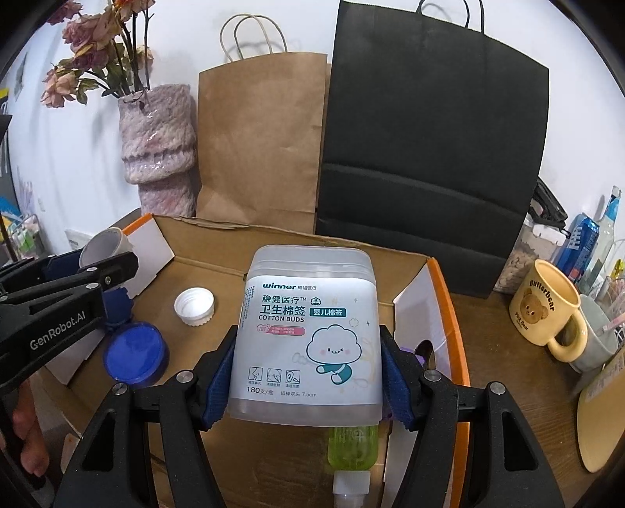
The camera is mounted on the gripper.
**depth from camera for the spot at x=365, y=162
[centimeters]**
Maybe 22.2 cm.

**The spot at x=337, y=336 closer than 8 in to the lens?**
yes

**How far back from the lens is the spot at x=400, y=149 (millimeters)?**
206 mm.

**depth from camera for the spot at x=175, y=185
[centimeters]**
About 32.3 cm from the camera.

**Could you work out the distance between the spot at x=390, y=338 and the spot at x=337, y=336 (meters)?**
Roughly 0.027 m.

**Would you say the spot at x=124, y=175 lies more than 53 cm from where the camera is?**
no

